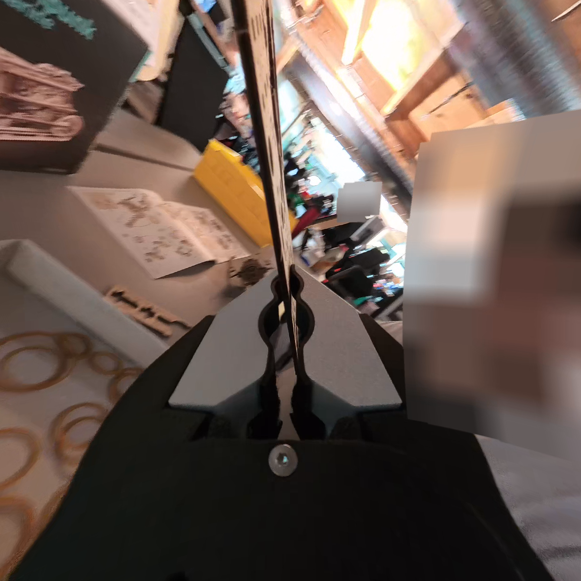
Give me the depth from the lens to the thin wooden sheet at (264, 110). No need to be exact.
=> 6 centimeters.
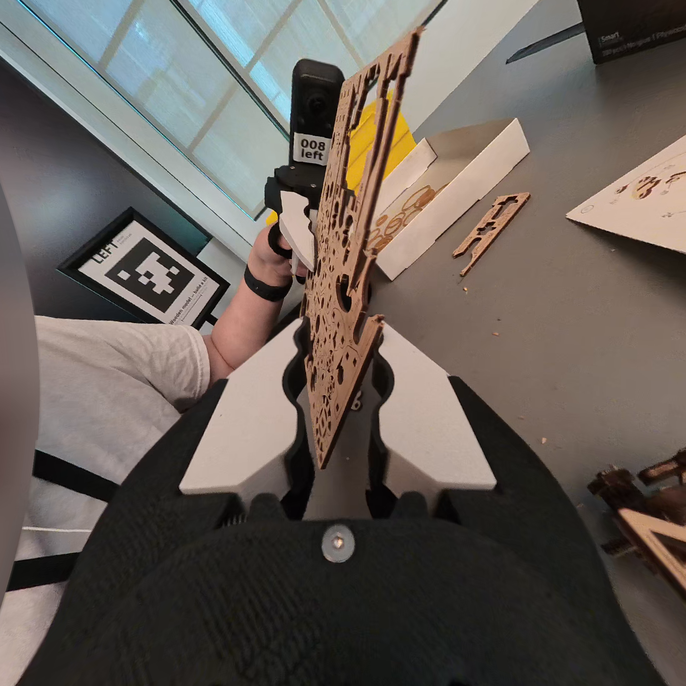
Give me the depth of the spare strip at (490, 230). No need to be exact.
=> 24 centimeters.
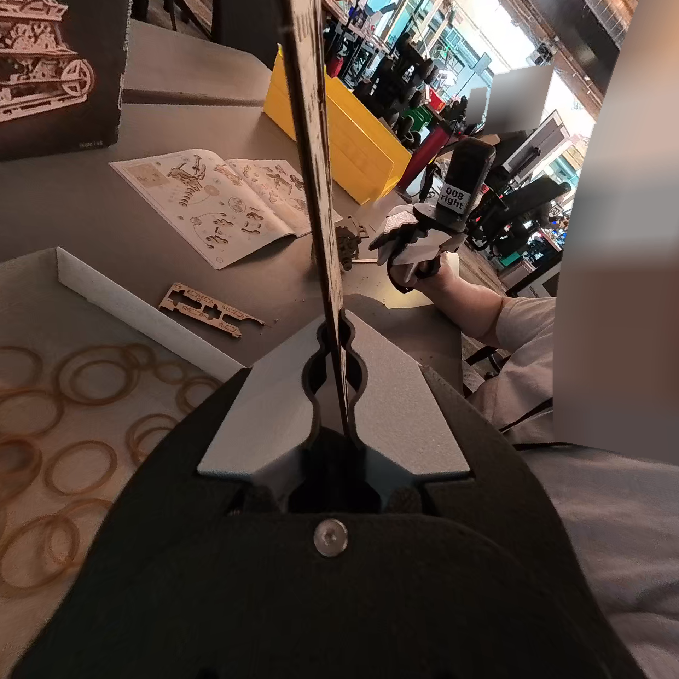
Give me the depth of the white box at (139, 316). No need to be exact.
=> 19 centimeters.
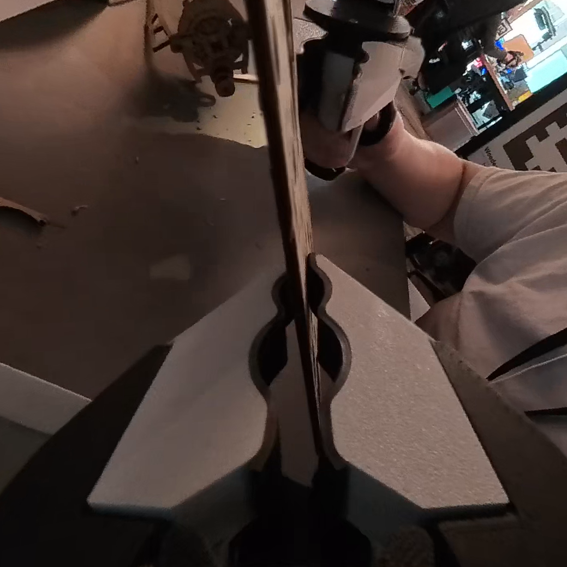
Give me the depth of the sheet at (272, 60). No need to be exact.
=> 7 centimeters.
